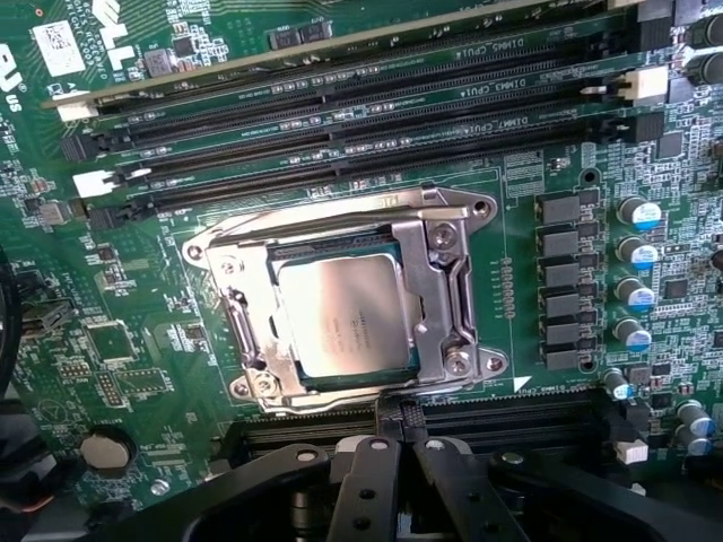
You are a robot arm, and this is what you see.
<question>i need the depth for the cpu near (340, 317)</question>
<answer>Roughly 14.6 centimetres from the viewpoint.</answer>
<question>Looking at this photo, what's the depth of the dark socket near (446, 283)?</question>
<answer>Somewhere near 14.2 centimetres.</answer>
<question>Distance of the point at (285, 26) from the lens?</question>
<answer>Looks like 12.2 centimetres.</answer>
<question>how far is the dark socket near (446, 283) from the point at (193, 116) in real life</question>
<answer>approx 9.2 centimetres</answer>
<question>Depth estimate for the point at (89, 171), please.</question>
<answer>The depth is 14.2 centimetres.</answer>
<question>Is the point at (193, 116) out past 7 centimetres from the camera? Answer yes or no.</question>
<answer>yes</answer>
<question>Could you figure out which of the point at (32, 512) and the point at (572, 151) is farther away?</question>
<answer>The point at (32, 512) is deeper.</answer>
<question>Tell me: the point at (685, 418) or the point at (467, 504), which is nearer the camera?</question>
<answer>Pretty sure it's the point at (467, 504).</answer>
